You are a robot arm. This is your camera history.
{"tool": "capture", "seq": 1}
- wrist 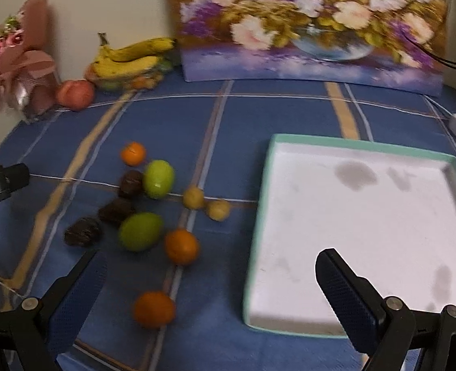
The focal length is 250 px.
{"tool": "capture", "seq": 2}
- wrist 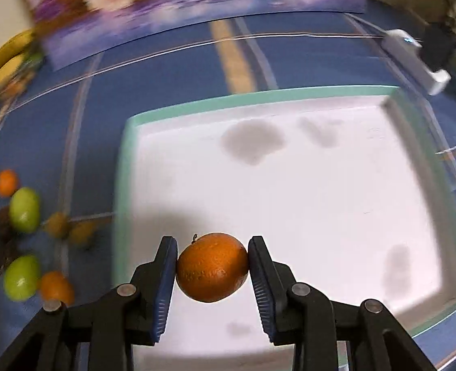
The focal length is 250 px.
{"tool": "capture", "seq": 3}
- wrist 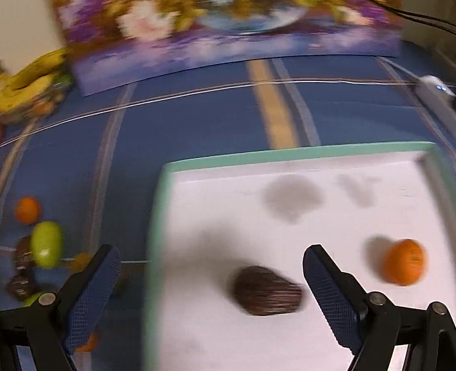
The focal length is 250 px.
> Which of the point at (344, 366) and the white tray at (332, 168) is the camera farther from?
the white tray at (332, 168)
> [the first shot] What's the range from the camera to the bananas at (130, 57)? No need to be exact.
48 cm
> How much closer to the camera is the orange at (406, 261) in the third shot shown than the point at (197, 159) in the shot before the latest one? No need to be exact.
8 cm
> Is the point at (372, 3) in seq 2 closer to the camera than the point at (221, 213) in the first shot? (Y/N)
N
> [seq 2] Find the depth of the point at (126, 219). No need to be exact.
19 cm
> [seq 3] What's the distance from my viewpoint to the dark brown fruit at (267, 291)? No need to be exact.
16 cm
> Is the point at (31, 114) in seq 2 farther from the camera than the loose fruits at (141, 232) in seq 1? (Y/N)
Y
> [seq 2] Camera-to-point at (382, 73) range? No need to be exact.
26 cm
